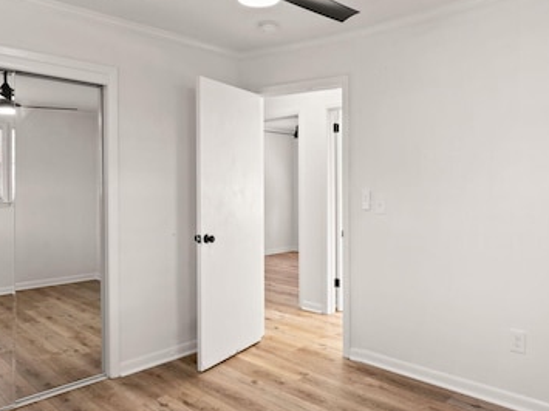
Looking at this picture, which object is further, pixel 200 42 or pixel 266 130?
pixel 266 130

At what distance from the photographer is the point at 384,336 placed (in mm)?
3410

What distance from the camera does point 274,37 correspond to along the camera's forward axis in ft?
11.9

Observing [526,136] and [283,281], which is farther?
[283,281]

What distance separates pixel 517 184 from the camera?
9.05 feet

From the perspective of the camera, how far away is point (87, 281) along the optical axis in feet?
10.6

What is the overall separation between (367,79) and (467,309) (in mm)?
1722

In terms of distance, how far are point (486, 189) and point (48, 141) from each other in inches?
108

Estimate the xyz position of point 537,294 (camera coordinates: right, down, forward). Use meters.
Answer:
(1.51, 0.51, 2.71)

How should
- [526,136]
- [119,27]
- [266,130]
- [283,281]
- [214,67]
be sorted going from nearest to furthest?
[526,136], [119,27], [214,67], [283,281], [266,130]

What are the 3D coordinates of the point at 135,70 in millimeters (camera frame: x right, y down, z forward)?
(-993, -969, 3345)

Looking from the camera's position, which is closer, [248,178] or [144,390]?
[144,390]

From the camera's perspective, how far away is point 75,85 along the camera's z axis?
309 cm

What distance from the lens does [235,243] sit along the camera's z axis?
3.68 m

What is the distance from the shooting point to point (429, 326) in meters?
3.17

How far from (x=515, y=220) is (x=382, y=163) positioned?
953 mm

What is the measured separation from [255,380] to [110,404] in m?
0.93

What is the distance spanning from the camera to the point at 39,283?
9.83ft

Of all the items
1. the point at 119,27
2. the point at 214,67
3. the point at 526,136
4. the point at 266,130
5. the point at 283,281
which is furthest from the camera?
the point at 266,130

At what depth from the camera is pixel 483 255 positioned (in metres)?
2.91

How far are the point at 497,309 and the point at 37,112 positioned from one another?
10.1 feet

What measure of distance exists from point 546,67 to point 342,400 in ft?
7.50

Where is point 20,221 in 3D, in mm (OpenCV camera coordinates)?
(-1533, 96, 2854)
